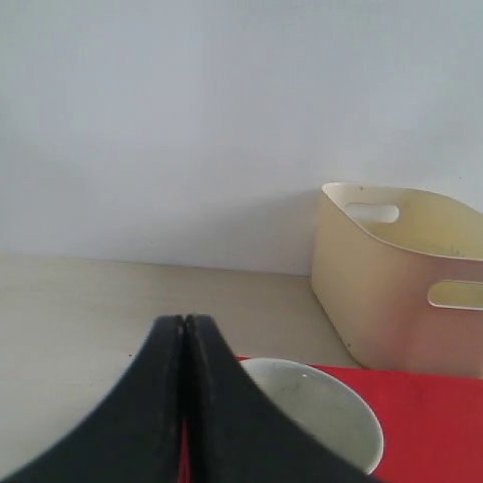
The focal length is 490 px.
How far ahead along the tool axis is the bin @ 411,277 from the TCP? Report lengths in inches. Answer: Still 12.4 in.
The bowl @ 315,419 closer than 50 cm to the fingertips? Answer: yes
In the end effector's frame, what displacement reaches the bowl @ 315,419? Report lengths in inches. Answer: The gripper should go 3.9 in to the right, 7.8 in down and 7.7 in forward.
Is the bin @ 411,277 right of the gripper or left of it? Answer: Right, as far as I can tell.
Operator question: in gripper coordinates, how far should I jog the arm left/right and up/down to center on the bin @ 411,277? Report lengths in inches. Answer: The sideways and vertical offset from the gripper's axis to the bin @ 411,277 is 8.3 in to the right and 5.6 in down.
